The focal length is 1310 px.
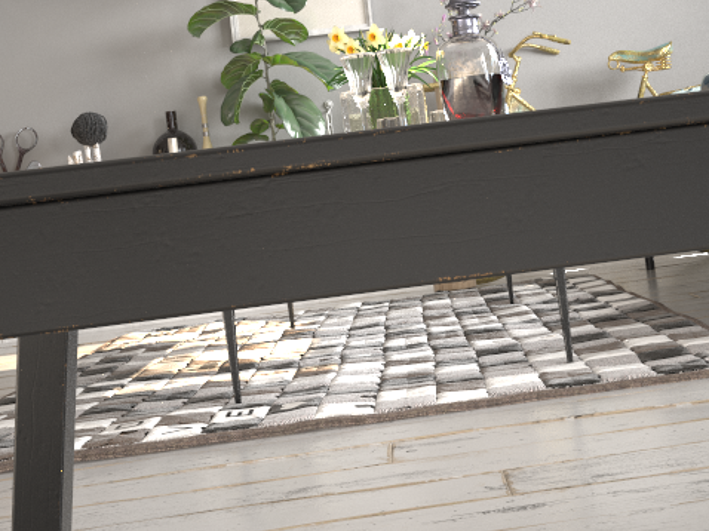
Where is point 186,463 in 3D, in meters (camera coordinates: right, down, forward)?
(-0.28, 0.33, 2.32)

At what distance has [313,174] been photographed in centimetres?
75

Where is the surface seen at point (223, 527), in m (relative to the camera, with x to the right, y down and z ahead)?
(-0.17, 0.35, 1.84)

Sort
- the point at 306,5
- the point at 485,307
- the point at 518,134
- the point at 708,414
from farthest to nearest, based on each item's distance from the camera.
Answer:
the point at 306,5 → the point at 485,307 → the point at 708,414 → the point at 518,134

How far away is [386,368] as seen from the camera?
10.0 feet

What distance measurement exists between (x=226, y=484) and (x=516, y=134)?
1.46 meters

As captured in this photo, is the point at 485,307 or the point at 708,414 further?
the point at 485,307

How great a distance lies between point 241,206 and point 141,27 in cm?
486

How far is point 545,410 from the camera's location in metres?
2.33

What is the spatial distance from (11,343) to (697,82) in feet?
9.78

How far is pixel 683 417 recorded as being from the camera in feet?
6.93

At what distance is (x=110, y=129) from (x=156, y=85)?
0.85 feet

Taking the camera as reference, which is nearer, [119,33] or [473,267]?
[473,267]

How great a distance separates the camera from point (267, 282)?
29.5 inches

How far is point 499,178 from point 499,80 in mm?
2152

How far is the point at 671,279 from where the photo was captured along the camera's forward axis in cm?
446

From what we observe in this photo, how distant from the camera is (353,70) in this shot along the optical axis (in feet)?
9.64

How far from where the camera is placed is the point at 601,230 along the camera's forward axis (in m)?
0.74

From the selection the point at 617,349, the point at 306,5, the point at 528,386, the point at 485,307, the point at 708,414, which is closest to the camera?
the point at 708,414

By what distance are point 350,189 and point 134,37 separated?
4875 millimetres

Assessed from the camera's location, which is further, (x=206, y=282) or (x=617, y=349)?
(x=617, y=349)

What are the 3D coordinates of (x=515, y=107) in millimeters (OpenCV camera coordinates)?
(645, -634, 5227)

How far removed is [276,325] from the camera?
445 cm
